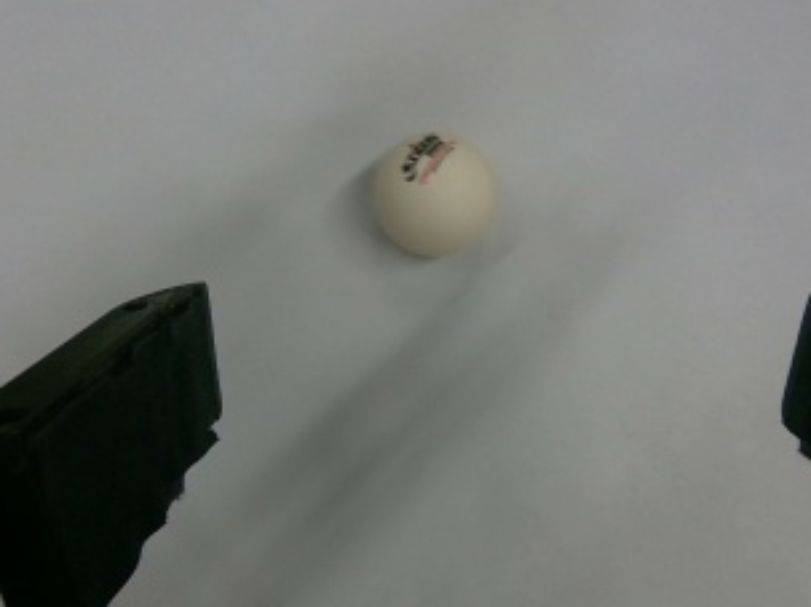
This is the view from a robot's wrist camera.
1. Before I do anything, I need to know how wide the white table tennis ball @ 432,185 is. Answer in cm.
3.5
2. distance from camera to the white table tennis ball @ 432,185? Answer in cm.
17.1
